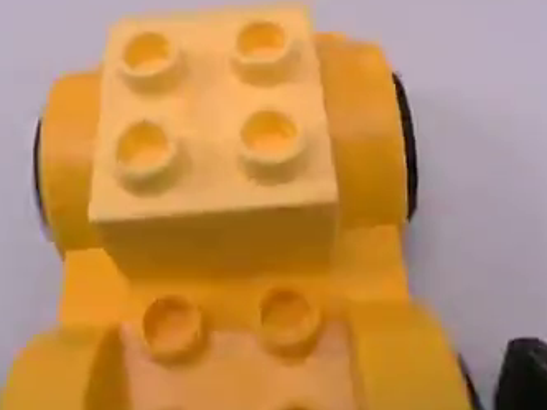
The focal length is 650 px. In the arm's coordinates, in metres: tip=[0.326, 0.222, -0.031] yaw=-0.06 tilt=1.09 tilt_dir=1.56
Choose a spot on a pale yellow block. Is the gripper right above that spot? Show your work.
Pale yellow block: pixel (216, 111)
Going straight down, the gripper lands at: (230, 380)
Offset right in the picture ≈ 0.001 m
Offset up in the picture ≈ 0.027 m
Picture right, in the arm's axes = (cos(yaw), sin(yaw)) = (cos(-0.06), sin(-0.06)) = (0.998, -0.060)
Picture up, in the arm's axes = (-sin(yaw), cos(yaw)) = (0.060, 0.998)
Move = offset right × picture right + offset up × picture up = 0.001 × (0.998, -0.060) + 0.027 × (0.060, 0.998) = (0.003, 0.027) m
Target = tip + move = (0.326, 0.222) + (0.003, 0.027) = (0.329, 0.249) m
Distance to move = √(0.003² + 0.027²) = 0.027 m
Lined up (within 0.02 m)? 0.027 ≥ 0.02, so no
